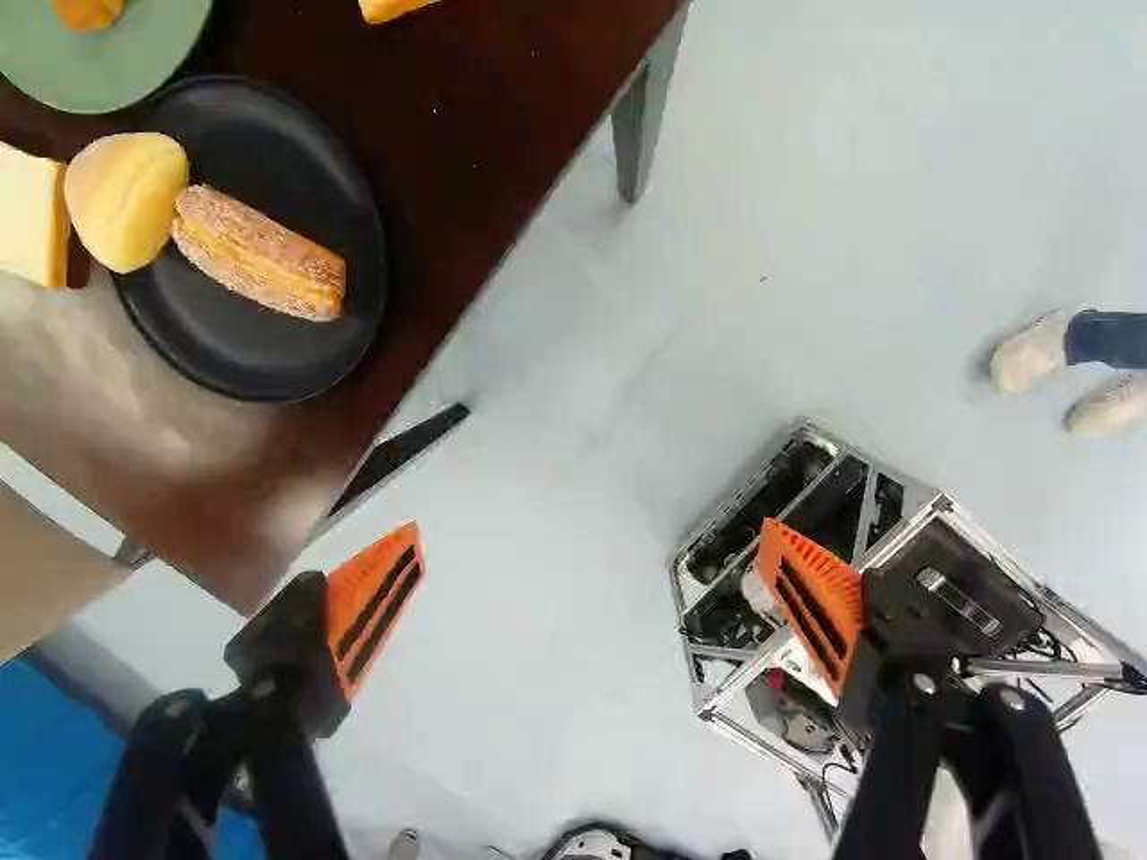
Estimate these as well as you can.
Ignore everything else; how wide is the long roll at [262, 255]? Roughly 6.3 cm.
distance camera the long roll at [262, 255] Roughly 31.9 cm.
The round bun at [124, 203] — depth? Roughly 31.2 cm.
